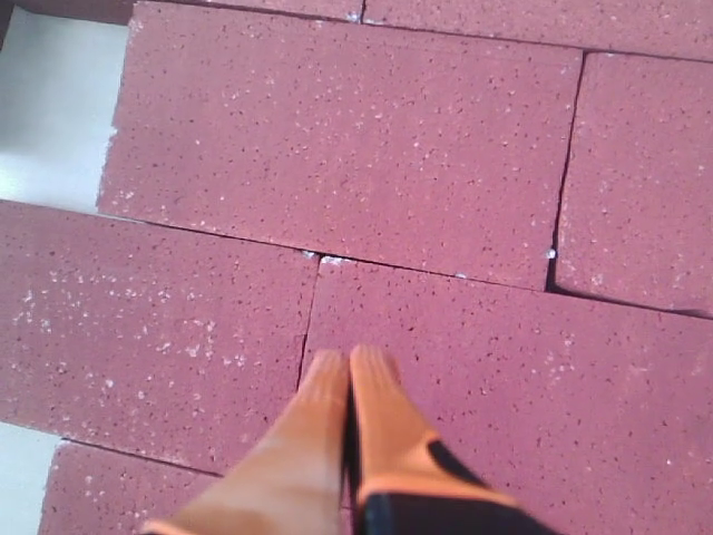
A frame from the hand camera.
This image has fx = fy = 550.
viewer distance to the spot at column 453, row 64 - 27.6 cm
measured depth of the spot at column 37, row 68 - 36.4 cm
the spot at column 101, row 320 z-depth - 29.6 cm
